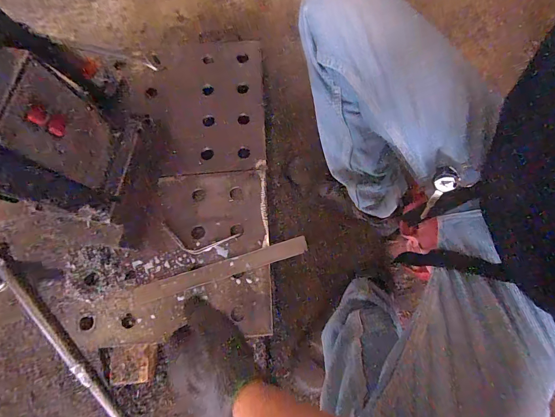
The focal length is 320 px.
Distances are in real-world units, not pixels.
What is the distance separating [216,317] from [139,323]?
13.6 cm

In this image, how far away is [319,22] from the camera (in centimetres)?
39.5

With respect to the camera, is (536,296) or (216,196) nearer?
(536,296)

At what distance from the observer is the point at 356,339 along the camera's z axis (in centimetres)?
43.4

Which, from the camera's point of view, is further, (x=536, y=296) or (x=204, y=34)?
(x=204, y=34)

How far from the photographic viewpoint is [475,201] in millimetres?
378

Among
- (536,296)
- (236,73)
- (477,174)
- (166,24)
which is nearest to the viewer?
(536,296)

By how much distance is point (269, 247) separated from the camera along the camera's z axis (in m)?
0.609

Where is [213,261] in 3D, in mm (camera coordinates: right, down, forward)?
(-117, 96, 611)

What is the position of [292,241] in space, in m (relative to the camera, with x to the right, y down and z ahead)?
(0.030, 0.062, 0.616)

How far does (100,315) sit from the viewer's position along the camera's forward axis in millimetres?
605

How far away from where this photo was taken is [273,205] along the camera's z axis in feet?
2.076

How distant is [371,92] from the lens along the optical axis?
415 mm

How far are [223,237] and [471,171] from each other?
425 millimetres

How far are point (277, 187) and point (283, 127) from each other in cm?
12.4

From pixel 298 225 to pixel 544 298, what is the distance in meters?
0.395

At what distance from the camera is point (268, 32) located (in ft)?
1.849

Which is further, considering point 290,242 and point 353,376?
point 290,242

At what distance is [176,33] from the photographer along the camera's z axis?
0.522 m

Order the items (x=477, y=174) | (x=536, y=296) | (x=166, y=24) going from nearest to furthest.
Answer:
(x=536, y=296), (x=477, y=174), (x=166, y=24)

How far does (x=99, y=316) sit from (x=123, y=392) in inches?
6.19

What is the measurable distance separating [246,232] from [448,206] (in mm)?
357

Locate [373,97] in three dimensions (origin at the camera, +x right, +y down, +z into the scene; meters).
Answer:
(0.129, -0.148, 0.417)
